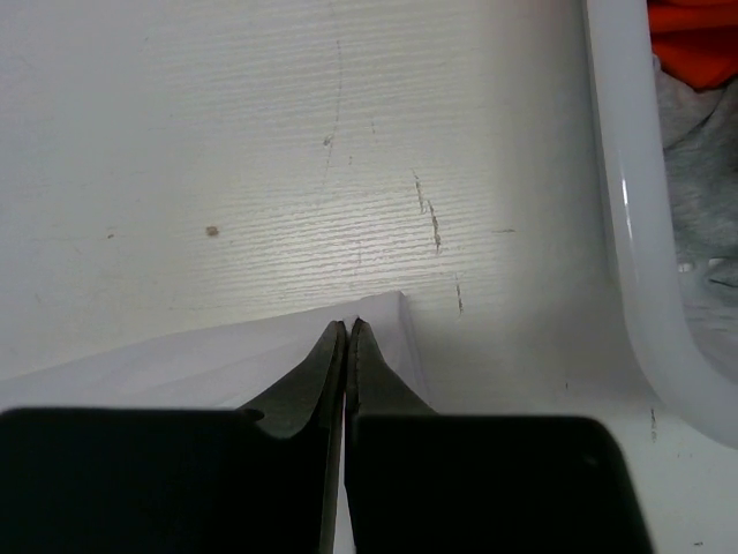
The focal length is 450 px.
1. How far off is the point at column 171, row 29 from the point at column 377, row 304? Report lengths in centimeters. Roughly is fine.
18 cm
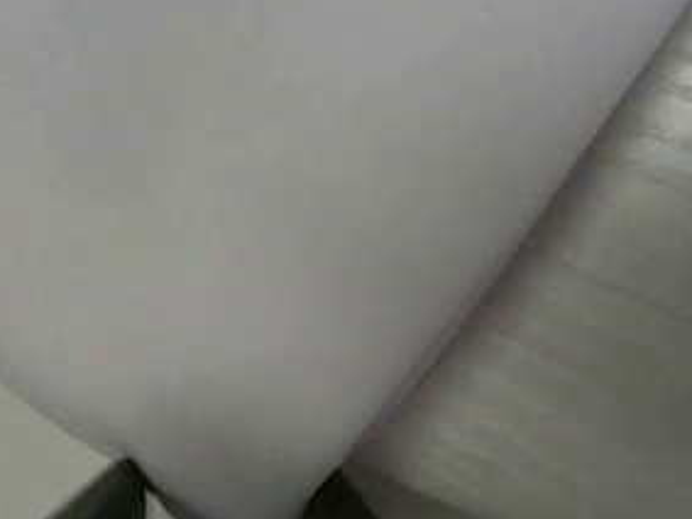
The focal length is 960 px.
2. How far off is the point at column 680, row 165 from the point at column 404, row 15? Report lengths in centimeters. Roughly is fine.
4 cm
